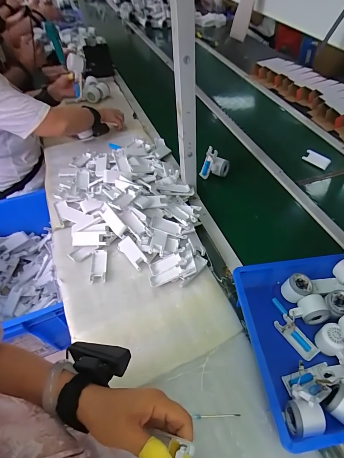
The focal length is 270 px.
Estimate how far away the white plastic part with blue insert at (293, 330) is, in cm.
60.1
